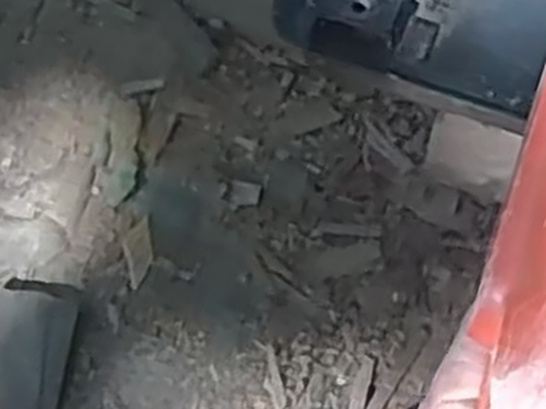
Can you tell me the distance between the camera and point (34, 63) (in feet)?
2.102

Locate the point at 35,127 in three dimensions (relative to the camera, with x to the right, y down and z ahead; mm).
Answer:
(-147, -47, 621)

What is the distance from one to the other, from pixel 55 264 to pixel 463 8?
34.1 centimetres

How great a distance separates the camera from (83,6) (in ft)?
2.114

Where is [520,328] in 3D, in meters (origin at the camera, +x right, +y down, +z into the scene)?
(0.055, 0.028, 0.214)

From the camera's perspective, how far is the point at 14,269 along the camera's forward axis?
0.591 meters

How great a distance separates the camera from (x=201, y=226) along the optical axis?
583 millimetres

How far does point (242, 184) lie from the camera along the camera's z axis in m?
0.587

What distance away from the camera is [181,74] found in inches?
24.19

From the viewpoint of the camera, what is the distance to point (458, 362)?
0.250 meters

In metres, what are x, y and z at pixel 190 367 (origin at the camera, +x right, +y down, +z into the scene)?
(-0.047, 0.093, 0.552)

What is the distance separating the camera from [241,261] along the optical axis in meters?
0.576

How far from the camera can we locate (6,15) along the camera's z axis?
654 mm
